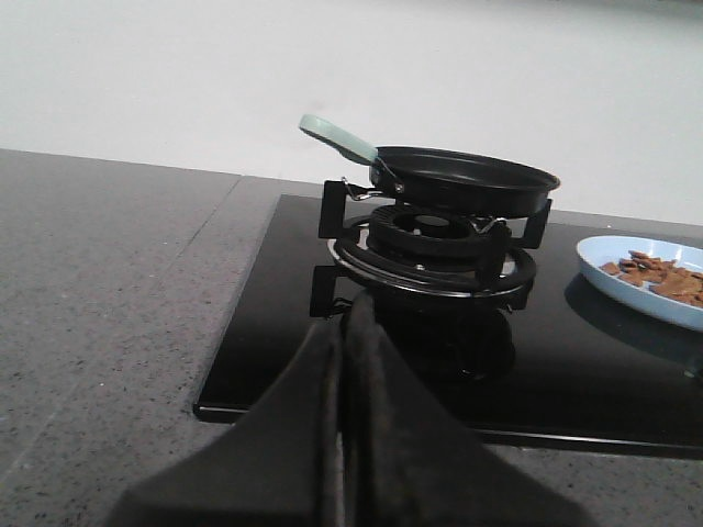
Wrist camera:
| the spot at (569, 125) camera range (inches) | 29 |
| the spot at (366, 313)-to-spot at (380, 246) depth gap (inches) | 13 |
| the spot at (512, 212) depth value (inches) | 16 |
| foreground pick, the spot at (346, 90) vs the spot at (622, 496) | spot at (622, 496) |
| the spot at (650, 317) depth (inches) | 17 |
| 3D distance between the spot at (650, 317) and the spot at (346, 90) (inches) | 18 |
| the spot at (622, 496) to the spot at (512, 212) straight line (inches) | 8 |
